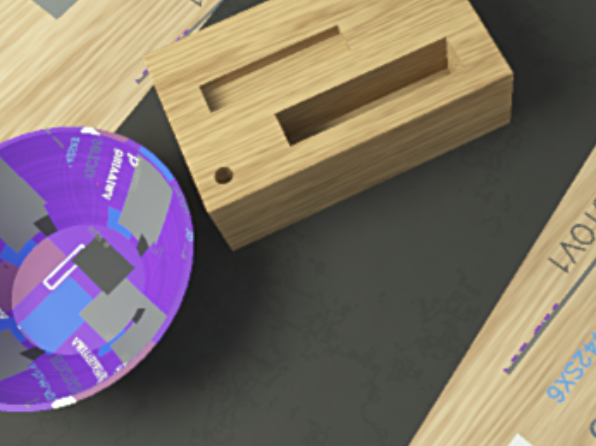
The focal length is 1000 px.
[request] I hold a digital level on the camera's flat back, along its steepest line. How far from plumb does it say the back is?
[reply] 67 degrees
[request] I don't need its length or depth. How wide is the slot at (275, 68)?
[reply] 1.8 centimetres
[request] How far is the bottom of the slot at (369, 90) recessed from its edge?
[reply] 3.2 centimetres
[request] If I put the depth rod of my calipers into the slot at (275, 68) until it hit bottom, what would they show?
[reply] 0.9 centimetres
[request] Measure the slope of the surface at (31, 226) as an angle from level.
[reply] 48 degrees
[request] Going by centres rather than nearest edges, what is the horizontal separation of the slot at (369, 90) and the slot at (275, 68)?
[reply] 5.1 centimetres
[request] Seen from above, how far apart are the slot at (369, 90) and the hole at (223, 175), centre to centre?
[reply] 8.3 centimetres
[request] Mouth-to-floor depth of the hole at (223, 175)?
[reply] 1.4 centimetres
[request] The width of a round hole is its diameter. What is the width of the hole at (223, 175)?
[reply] 1.0 centimetres
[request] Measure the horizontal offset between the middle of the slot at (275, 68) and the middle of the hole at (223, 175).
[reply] 6.3 centimetres
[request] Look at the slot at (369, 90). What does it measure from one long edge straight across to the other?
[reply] 2.1 centimetres
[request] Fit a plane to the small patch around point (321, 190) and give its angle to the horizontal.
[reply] 90 degrees
